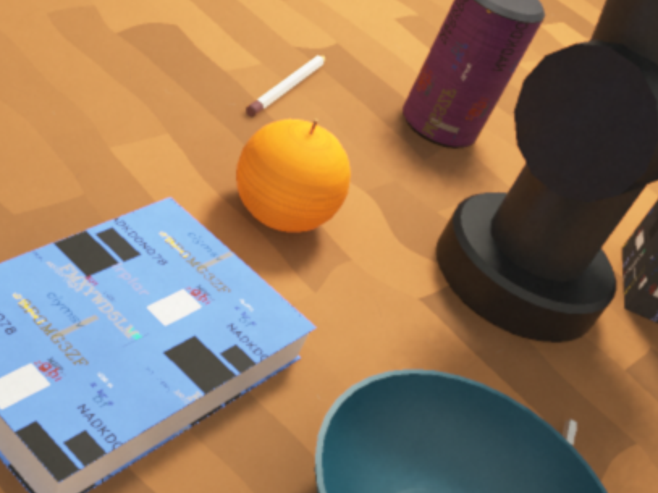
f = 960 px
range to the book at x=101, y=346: 18 inches
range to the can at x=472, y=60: 29 inches
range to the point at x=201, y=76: 29 inches
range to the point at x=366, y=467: 19 inches
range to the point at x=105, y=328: 19 inches
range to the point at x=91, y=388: 17 inches
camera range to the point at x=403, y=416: 20 inches
